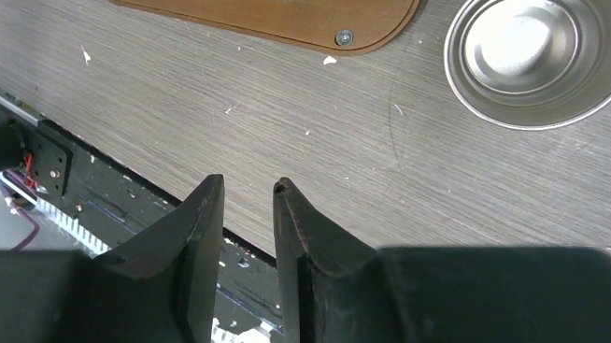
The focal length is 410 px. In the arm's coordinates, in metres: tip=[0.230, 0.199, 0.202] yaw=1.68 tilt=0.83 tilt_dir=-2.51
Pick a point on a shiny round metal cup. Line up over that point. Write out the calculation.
Shiny round metal cup: at (546, 35)
Spot straight below the gripper: (367, 115)
Error right in the picture ≈ 0.110 m
Error up in the picture ≈ 0.058 m
Picture right, in the arm's axes = (cos(yaw), sin(yaw)) = (cos(1.68), sin(1.68)) = (-0.109, 0.994)
Picture up, in the arm's axes = (-sin(yaw), cos(yaw)) = (-0.994, -0.109)
Move = error right * picture right + error up * picture up = 0.110 * (-0.109, 0.994) + 0.058 * (-0.994, -0.109) = (-0.070, 0.103) m
New position = tip + move = (0.230, 0.199) + (-0.070, 0.103) = (0.160, 0.302) m
Length of the move = sqrt((-0.070)^2 + 0.103^2) = 0.125 m
Lined up before moving (within 0.02 m)? 0.125 >= 0.02, so no
